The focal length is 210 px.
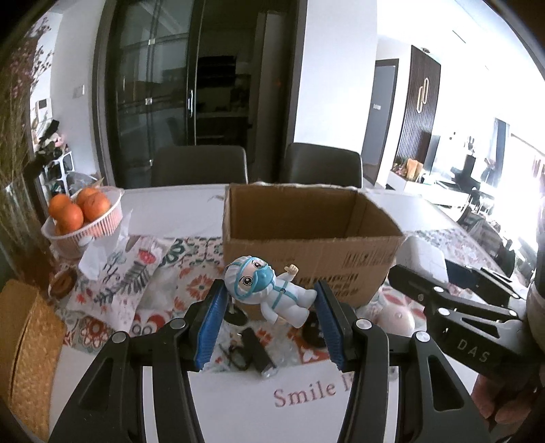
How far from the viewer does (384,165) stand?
267.2cm

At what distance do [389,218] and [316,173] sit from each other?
2.192ft

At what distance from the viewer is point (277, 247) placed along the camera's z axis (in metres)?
0.207

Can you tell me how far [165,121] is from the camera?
4.187 ft

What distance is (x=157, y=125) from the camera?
4.191ft

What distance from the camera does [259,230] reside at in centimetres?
36.8

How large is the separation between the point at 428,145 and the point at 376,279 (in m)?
3.334

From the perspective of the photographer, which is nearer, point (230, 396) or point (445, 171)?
point (230, 396)

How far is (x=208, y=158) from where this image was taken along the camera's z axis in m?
0.700

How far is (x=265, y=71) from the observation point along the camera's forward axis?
1.265m

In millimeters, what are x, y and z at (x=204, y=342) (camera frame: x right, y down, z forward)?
(-26, 44, 71)

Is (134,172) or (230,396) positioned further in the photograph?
(134,172)

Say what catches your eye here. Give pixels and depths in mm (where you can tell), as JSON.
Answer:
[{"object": "woven box", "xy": [27, 341]}, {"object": "small figurine", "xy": [269, 290], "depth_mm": 104}, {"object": "patterned cloth", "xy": [123, 283], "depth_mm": 255}]

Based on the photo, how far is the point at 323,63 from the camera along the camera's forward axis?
1.092m

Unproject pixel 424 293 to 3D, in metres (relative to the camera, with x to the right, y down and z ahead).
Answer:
(0.098, 0.039, 0.102)

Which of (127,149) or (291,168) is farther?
(127,149)

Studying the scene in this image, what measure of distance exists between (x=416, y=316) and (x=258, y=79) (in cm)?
172.0

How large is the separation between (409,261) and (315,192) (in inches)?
8.86
